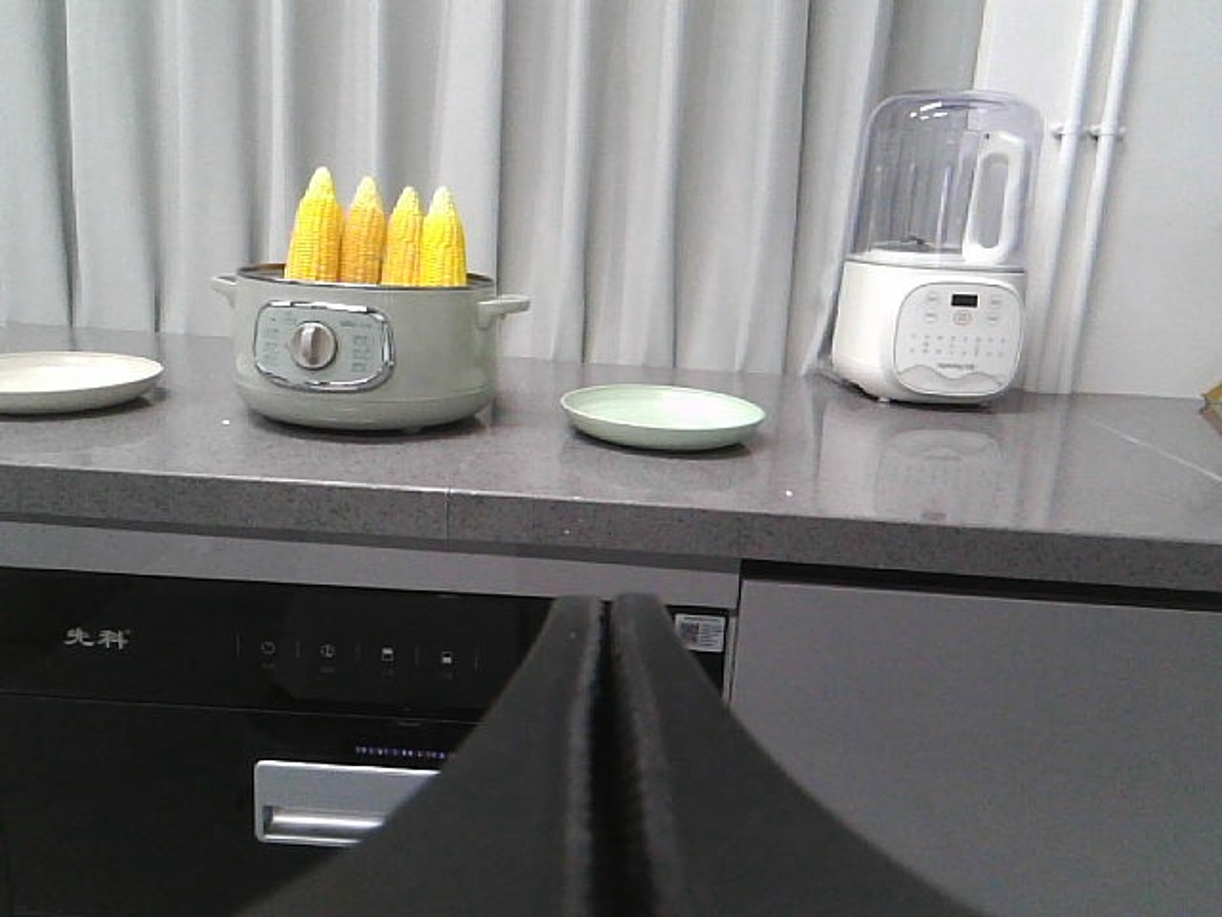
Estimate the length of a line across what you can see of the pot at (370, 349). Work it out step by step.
Real size: about 22.9 cm
Edges: (234, 342), (495, 357)
Size in the image = sqrt((495 - 234)^2 + (357 - 342)^2) = 261 px
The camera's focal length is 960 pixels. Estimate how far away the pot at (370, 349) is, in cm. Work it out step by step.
Distance = focal length * real size / size in the image = 960 * 22.9 / 261 = 84.2 cm
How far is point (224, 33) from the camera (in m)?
1.260
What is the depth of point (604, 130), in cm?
129.0
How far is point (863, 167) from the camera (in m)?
1.217
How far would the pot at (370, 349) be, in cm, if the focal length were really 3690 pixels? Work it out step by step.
Distance = focal length * real size / size in the image = 3690 * 22.9 / 261 = 323.8 cm
